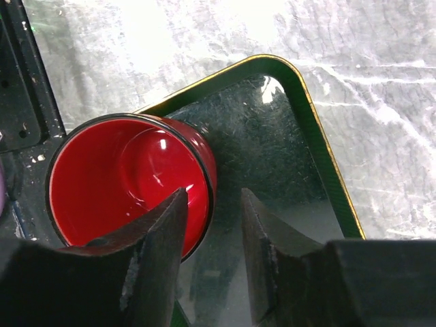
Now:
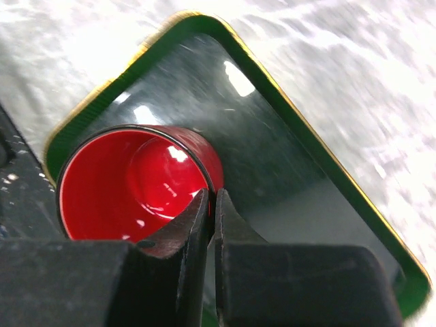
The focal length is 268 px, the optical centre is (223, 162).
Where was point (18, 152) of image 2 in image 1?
[54, 136]
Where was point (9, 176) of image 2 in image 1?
[38, 156]
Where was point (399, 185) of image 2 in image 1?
hidden
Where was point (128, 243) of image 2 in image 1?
on the gripper
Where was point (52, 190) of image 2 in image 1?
hidden
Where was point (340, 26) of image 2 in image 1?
[406, 108]
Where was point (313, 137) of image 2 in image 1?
[347, 207]
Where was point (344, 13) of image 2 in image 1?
[413, 95]
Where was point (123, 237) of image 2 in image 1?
hidden
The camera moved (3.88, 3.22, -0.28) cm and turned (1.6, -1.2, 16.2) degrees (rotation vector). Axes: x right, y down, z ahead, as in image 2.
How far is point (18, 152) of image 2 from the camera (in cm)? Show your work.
In image 1: (54, 136)
Lens distortion: small
Corrected for the turn = (54, 136) rotated by (-1.6, 1.2, -16.2) degrees = (62, 190)
Disparity in x = 62 − 18 = 44 px
Pixels from centre = 62 − 223 = -161 px
Depth = (focal length × move right − pixels from centre × move ahead) ÷ disparity = (268 × 3.88 − (-161) × (-0.28)) ÷ 44 = (1039.84 − 45.08) ÷ 44 = 994.76 ÷ 44 = 22.6 cm
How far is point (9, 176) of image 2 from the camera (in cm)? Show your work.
In image 1: (38, 156)
Lens distortion: small
Corrected for the turn = (38, 156) rotated by (-1.6, 1.2, -16.2) degrees = (52, 214)
Disparity in x = 52 − 9 = 43 px
Pixels from centre = 52 − 223 = -171 px
Depth = (focal length × move right − pixels from centre × move ahead) ÷ disparity = (268 × 3.88 − (-171) × (-0.28)) ÷ 43 = (1039.84 − 47.88) ÷ 43 = 991.96 ÷ 43 = 23.1 cm
